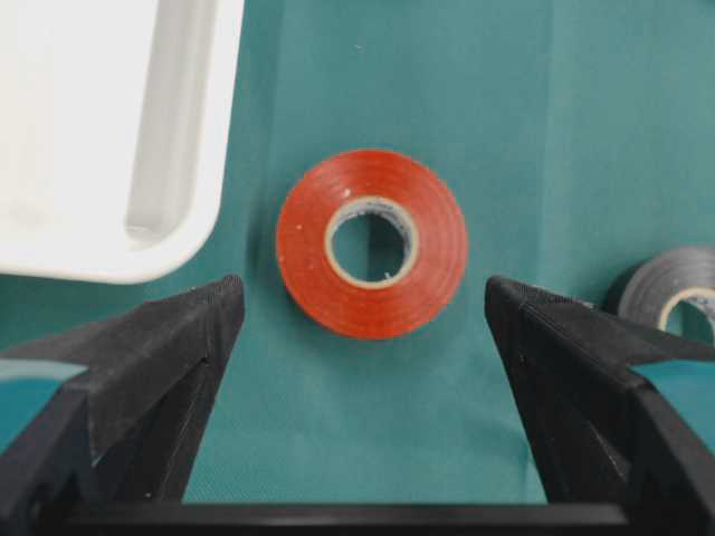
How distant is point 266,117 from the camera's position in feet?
0.962

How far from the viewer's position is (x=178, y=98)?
0.285 meters

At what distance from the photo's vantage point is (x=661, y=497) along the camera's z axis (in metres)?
0.087

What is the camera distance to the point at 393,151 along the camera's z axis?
0.297 meters

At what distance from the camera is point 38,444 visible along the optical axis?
3.50 inches

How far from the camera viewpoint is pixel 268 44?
29.9 centimetres

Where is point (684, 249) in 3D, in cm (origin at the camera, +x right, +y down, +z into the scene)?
(13.6, -0.6, 28.4)

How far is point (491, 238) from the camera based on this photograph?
29.4cm

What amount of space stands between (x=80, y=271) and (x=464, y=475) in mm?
160

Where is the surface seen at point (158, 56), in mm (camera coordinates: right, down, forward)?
(-77, -85, 290)

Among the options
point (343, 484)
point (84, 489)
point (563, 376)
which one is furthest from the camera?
point (343, 484)

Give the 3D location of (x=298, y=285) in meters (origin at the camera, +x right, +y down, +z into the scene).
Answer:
(-0.017, 0.008, 0.262)

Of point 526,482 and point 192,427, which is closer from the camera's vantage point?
point 192,427

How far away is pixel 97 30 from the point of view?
290mm

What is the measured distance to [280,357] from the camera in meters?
0.275

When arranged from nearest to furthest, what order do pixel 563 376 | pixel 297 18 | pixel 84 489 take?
pixel 84 489
pixel 563 376
pixel 297 18

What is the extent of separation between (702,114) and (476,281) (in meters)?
0.133

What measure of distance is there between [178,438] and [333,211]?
0.488 ft

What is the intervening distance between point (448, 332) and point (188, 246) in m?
0.109

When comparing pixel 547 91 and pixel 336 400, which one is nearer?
pixel 336 400

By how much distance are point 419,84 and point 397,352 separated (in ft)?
0.377

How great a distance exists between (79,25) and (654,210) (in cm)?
25.3

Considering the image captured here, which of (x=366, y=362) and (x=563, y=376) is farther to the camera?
(x=366, y=362)
